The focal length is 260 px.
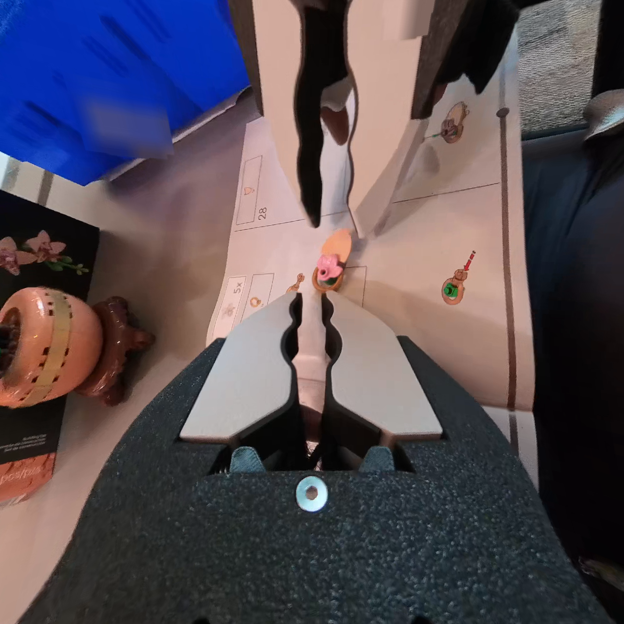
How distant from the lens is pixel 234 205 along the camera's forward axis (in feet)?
0.670

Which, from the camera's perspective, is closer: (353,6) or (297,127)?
(353,6)

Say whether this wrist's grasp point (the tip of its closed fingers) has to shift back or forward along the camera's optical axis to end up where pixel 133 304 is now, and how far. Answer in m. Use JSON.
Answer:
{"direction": "forward", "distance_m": 0.099}

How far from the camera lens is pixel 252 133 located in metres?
0.209

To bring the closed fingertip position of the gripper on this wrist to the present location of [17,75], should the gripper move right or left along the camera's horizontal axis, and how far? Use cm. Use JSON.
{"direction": "left", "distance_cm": 21.4}

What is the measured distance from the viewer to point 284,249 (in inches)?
6.83

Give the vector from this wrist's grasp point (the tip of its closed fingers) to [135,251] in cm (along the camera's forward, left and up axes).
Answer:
(11.5, 17.5, 5.1)

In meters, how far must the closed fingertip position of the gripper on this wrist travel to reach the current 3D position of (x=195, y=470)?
0.101

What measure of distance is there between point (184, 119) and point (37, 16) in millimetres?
92

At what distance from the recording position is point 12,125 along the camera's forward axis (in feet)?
0.753

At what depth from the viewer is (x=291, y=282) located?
166 mm

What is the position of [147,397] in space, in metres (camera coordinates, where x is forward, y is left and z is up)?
(0.210, 0.132, -0.068)

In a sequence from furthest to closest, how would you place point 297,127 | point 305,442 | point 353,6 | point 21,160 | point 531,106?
point 531,106 → point 21,160 → point 305,442 → point 297,127 → point 353,6

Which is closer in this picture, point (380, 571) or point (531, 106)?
point (380, 571)

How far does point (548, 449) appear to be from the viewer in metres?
0.155

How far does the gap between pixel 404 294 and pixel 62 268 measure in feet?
1.089

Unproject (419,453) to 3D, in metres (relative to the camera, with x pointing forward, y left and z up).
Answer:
(0.060, -0.024, -0.032)

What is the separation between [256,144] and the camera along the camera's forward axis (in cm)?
20.5

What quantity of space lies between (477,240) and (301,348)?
105 millimetres

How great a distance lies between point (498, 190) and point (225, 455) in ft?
0.498

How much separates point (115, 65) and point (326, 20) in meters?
0.181

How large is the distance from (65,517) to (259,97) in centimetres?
35.7

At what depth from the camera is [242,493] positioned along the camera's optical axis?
5.0 cm

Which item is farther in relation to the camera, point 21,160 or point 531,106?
point 531,106

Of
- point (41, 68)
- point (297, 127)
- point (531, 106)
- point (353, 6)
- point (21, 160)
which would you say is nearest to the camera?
point (353, 6)

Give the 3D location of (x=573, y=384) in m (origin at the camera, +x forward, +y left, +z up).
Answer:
(0.148, -0.148, -0.041)

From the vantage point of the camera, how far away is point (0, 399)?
6.45 inches
